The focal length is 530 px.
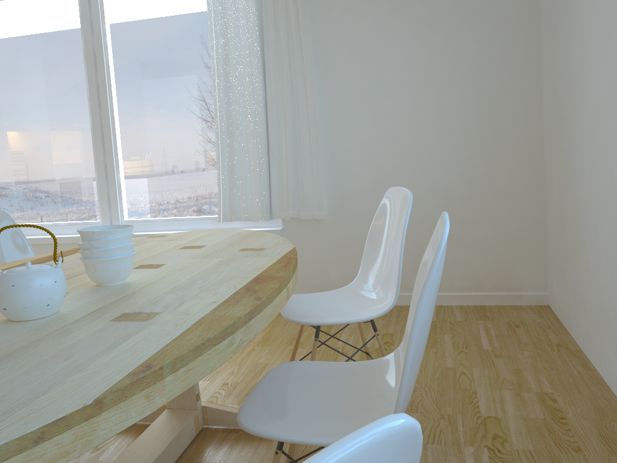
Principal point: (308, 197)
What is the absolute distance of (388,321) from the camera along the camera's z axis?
10.6ft

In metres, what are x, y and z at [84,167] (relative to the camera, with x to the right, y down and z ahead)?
(-1.72, -0.23, 4.10)

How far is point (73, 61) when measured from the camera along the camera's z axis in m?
4.03

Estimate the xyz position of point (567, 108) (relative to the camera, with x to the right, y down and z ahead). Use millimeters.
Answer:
(1302, -448, 2683)

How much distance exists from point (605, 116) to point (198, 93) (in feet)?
8.69

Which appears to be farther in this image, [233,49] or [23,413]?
[233,49]

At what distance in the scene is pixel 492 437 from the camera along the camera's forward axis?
190 centimetres

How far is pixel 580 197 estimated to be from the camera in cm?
252

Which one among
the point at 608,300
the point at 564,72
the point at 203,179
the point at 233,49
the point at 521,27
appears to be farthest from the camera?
the point at 203,179

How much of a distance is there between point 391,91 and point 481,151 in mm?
685

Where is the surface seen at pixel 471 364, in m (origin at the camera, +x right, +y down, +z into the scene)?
(0.78, 0.79, 2.54)

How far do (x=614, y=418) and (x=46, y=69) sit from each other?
4.19 meters

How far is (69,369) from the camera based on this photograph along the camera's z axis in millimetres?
874

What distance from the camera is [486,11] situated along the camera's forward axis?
3272 millimetres

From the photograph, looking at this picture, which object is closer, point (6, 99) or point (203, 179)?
point (203, 179)

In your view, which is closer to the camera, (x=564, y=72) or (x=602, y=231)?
(x=602, y=231)

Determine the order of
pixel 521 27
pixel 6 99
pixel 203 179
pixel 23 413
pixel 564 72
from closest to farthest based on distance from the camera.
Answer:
pixel 23 413 → pixel 564 72 → pixel 521 27 → pixel 203 179 → pixel 6 99

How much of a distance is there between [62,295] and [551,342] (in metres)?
2.42

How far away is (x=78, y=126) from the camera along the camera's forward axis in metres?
4.07

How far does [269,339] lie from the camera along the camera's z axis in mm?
3075

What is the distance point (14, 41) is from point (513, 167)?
3775 mm

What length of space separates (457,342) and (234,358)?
1183mm

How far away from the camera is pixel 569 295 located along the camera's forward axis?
2.81 m
